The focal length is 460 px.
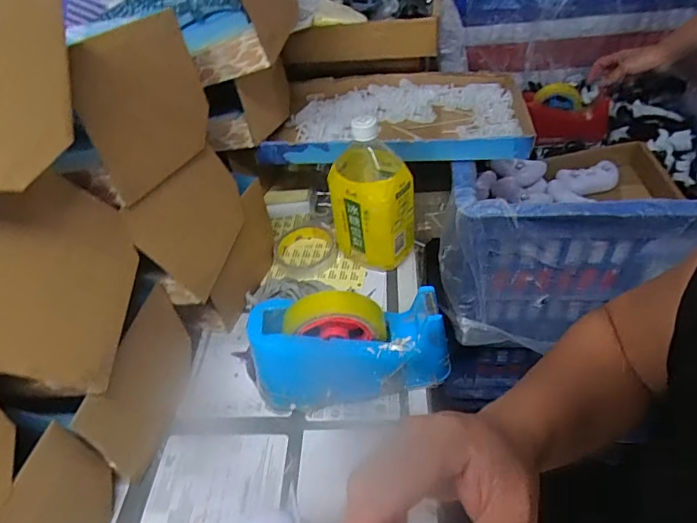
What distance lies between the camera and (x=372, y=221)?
55.5 cm

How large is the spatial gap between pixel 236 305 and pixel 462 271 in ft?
0.993

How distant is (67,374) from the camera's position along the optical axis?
0.350m

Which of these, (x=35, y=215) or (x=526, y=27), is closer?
(x=35, y=215)

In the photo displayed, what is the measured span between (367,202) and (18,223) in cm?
33.4

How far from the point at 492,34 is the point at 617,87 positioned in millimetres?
325

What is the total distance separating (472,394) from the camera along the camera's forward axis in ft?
2.750

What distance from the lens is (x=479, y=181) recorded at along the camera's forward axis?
3.166 feet

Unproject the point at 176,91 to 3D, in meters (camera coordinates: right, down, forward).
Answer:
(-0.167, -0.165, 0.449)

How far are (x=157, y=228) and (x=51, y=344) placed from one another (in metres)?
0.149

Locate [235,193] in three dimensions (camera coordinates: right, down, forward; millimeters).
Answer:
(-137, -82, 560)

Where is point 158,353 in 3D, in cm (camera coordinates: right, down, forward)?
(-20.2, 9.7, 48.9)

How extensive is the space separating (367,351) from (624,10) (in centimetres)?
119.6

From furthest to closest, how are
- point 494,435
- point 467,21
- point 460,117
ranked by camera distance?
point 467,21 > point 460,117 > point 494,435

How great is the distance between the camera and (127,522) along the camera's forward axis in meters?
0.431

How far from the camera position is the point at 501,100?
0.695m

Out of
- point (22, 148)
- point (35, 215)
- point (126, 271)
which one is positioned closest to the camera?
point (22, 148)

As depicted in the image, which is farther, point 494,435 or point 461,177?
point 461,177

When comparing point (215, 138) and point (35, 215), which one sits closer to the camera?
point (35, 215)

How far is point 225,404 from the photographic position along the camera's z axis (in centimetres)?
51.2

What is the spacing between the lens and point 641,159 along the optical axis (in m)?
0.974

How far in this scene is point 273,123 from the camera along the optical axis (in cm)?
63.7

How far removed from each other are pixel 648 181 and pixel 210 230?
901mm
